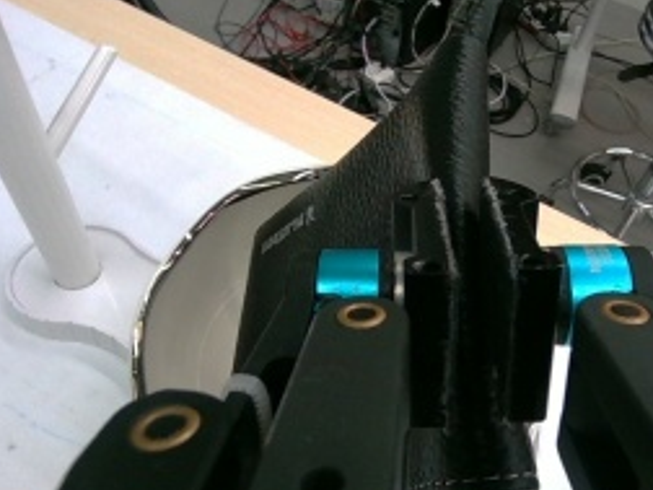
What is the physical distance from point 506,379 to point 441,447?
0.058 ft

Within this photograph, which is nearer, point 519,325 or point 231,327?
point 519,325

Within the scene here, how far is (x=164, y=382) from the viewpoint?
0.188m

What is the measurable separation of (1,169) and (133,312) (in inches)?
3.09

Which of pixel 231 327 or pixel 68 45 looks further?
pixel 68 45

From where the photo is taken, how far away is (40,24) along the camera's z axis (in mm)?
432

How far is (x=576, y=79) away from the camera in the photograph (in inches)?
58.03

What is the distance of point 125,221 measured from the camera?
0.321 m

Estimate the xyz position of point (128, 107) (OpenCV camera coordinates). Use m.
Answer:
(-0.123, -0.087, 0.381)

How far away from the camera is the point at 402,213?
0.114 metres

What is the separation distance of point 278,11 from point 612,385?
5.898 ft

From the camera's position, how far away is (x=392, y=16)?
58.36 inches

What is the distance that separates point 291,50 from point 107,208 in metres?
1.356

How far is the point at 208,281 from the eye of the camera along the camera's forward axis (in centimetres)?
20.7

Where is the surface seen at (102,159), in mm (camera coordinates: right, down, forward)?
(-127, -49, 350)

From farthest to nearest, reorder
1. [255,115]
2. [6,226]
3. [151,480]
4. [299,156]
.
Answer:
[255,115]
[299,156]
[6,226]
[151,480]

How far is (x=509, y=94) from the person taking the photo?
4.894 ft

